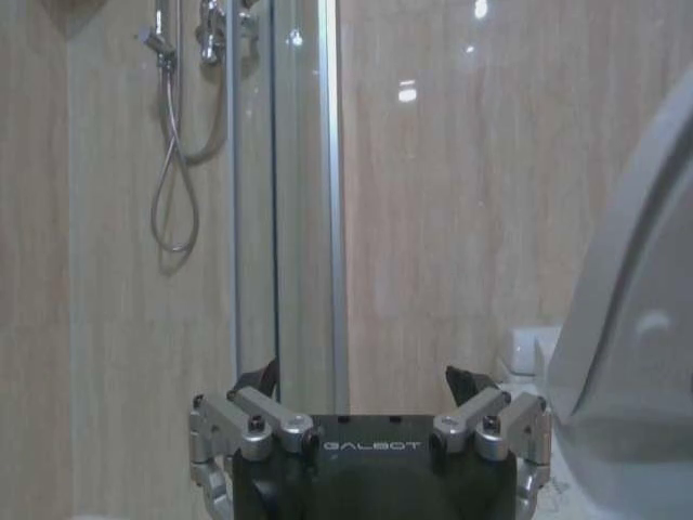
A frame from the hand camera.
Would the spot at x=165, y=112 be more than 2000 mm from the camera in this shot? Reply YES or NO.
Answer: NO
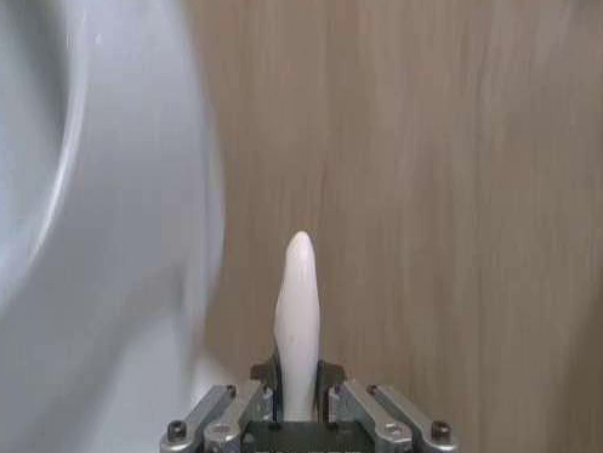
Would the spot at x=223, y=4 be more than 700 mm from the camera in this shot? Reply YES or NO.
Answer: NO
